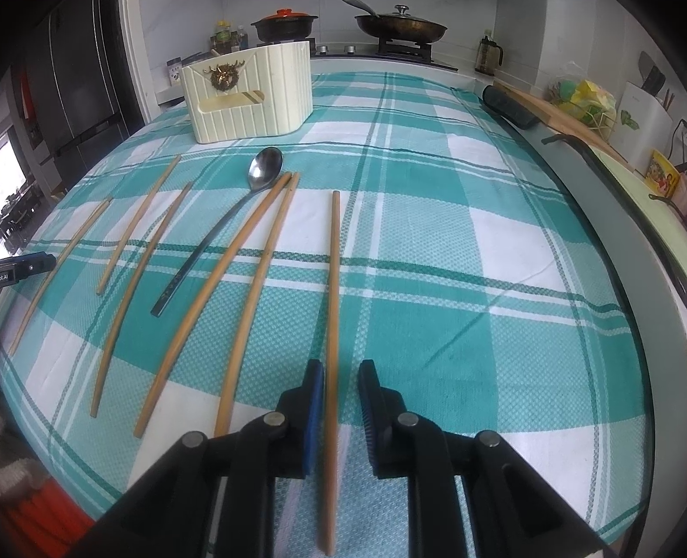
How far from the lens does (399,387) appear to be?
0.117 meters

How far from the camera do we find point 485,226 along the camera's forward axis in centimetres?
18.8

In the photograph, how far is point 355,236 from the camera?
17.9 centimetres

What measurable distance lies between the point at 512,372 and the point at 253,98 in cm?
35.7

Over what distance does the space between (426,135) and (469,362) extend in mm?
292

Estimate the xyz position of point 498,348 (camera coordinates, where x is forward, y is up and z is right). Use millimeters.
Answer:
(127, -37, 86)

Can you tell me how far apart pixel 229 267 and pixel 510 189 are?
0.272 meters

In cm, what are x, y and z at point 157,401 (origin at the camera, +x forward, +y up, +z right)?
(10.6, -6.3, -9.8)

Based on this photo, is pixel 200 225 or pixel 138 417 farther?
pixel 200 225

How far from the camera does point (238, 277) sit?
0.158 m

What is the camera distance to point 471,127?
340mm

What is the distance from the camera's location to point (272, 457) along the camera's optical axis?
2.26 inches

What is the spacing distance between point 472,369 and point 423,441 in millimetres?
76

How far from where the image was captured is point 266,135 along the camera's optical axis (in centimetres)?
29.5

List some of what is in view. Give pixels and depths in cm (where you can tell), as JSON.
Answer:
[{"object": "wooden board", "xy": [575, 121]}, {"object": "cream utensil holder", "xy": [252, 98], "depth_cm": 25.5}, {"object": "fridge", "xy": [73, 82]}, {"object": "single chopstick", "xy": [333, 273], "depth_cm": 15.9}, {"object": "pan", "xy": [400, 23]}, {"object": "teal checked tablecloth", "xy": [431, 238], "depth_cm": 17.8}]

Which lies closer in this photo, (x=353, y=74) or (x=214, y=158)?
(x=214, y=158)

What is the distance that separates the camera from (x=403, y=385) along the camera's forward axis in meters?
0.118

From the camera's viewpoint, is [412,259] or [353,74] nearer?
[412,259]
